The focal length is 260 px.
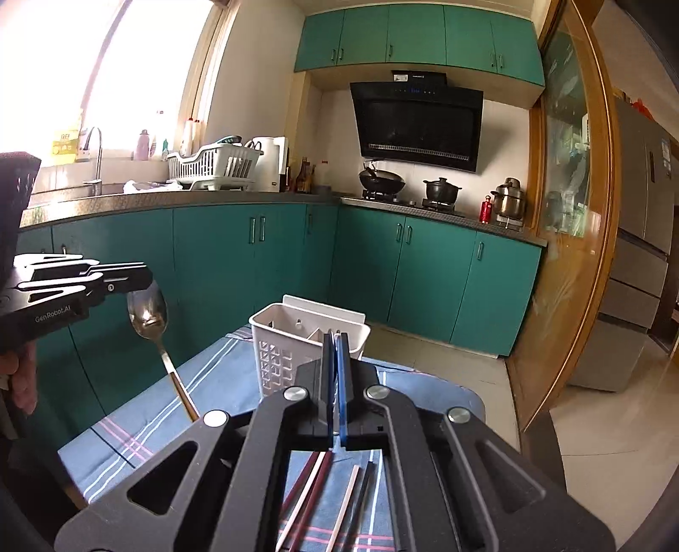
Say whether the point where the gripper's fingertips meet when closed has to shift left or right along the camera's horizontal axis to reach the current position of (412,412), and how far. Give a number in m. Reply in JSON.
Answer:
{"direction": "right", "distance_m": 0.022}

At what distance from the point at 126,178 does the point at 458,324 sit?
1.928 m

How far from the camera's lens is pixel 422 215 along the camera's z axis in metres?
1.388

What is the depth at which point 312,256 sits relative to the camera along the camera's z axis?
4.690ft

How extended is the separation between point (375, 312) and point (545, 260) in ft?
3.661

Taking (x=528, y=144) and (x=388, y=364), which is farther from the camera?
(x=528, y=144)

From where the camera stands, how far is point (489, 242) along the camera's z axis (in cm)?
125.9

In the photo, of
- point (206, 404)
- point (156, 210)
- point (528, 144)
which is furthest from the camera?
point (528, 144)

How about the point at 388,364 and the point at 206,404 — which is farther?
the point at 388,364

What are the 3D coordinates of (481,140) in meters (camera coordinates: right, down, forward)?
(1.094, -1.010, 1.546)

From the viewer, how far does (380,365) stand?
482mm

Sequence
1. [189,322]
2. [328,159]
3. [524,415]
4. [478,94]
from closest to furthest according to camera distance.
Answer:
[189,322] < [524,415] < [478,94] < [328,159]

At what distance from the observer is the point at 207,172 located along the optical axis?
835 millimetres

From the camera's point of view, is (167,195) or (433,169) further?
(433,169)

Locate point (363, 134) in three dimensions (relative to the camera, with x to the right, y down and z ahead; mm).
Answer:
(208, -1062, 1765)

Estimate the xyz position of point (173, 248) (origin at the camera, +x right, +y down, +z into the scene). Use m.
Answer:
(-0.467, -0.078, 0.648)

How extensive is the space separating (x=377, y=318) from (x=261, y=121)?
1.515 meters

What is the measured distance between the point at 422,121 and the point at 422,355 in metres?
1.519

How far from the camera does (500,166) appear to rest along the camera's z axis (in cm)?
153.3

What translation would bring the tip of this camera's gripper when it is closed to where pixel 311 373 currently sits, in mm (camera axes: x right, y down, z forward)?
(-11, 1, -34)

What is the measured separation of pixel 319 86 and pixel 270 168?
137.0cm

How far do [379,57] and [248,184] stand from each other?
1.303 m

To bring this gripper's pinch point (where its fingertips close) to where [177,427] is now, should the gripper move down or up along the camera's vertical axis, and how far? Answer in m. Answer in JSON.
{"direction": "down", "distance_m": 0.183}

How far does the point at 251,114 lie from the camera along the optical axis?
4.507 feet

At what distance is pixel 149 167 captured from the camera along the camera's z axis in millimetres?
913

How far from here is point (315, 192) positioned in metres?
1.759

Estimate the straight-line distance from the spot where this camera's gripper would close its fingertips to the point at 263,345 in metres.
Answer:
0.219
